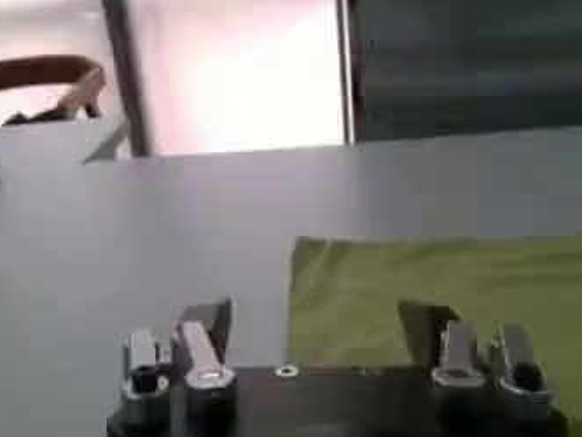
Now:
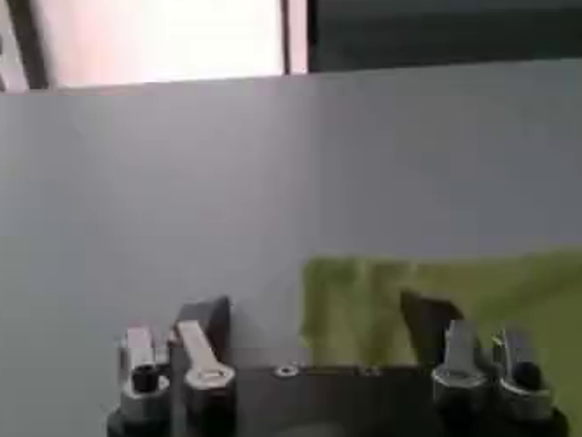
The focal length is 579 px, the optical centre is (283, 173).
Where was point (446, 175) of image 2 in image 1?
[397, 204]
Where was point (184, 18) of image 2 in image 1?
[262, 103]
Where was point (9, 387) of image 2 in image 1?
[151, 291]
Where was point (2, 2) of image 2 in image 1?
[117, 92]
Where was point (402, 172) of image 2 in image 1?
[371, 203]
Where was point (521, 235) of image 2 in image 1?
[427, 233]
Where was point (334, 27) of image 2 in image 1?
[387, 109]
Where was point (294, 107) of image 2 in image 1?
[316, 167]
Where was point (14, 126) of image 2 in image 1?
[143, 179]
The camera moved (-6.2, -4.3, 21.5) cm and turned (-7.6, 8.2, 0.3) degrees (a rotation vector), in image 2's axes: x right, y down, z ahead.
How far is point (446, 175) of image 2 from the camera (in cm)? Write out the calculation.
In image 1: (397, 204)
Lens distortion: small
Without the rotation = (397, 204) rotated by (7.6, -8.2, -0.3) degrees = (313, 127)
Disparity in x = 313 - 446 = -133 px
Pixels from centre = 313 - 283 = 30 px
Depth = (focal length * move right - pixels from centre * move ahead) / disparity = (579 * (-6.2) - 30 * 21.5) / (-133) = (-3589.8 - 645) / (-133) = -4234.8 / (-133) = 31.8 cm
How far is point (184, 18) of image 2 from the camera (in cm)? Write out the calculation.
In image 1: (262, 103)
Lens distortion: small
Without the rotation = (262, 103) rotated by (7.6, -8.2, -0.3) degrees = (176, 22)
Disparity in x = 176 - 184 = -8 px, too small to triangulate
Estimated depth ≈ 156.3 cm
